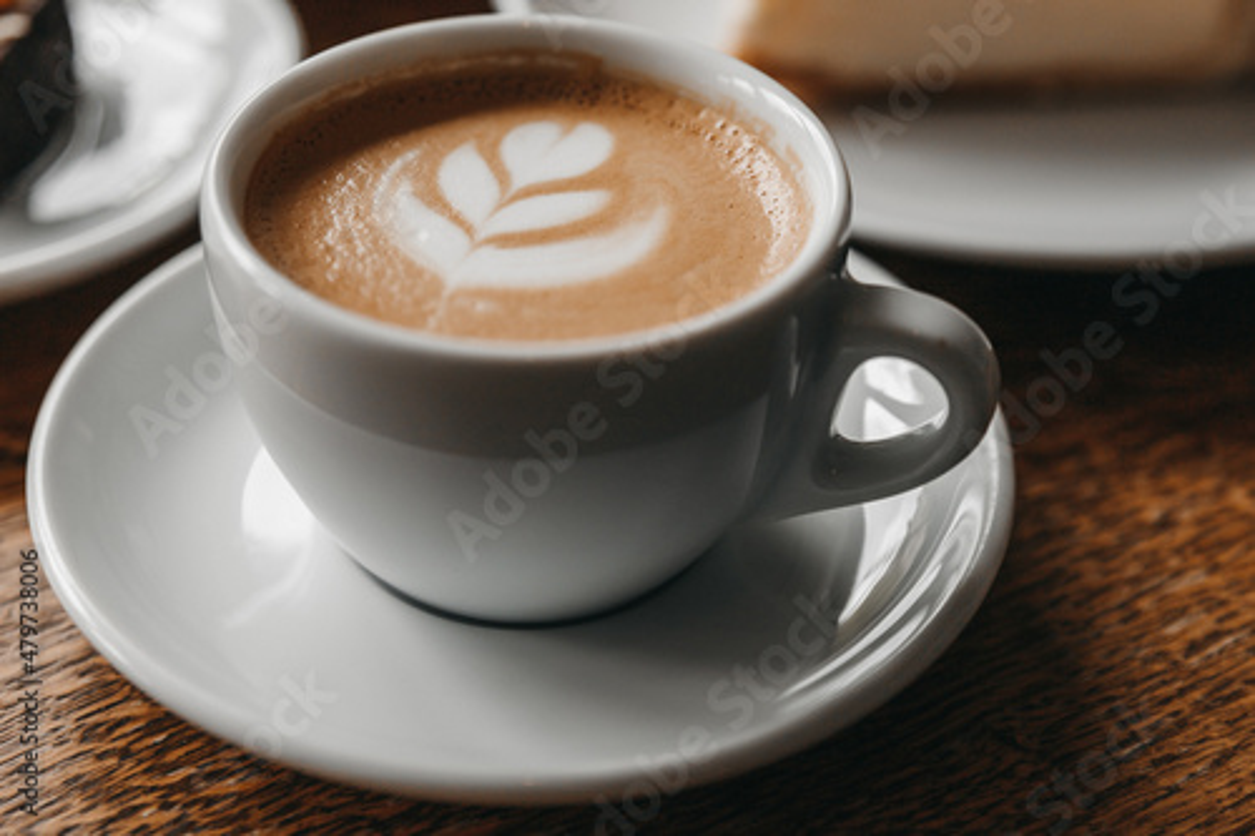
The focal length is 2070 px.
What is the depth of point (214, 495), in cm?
33.0
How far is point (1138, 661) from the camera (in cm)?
33.0
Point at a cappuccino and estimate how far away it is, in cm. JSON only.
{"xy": [525, 202], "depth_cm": 32.5}
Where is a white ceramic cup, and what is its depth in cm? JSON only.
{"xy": [578, 415], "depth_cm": 28.0}
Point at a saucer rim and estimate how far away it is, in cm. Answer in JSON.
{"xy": [488, 782], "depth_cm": 27.6}
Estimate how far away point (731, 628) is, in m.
0.312
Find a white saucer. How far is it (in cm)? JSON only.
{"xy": [435, 679], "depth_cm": 29.8}
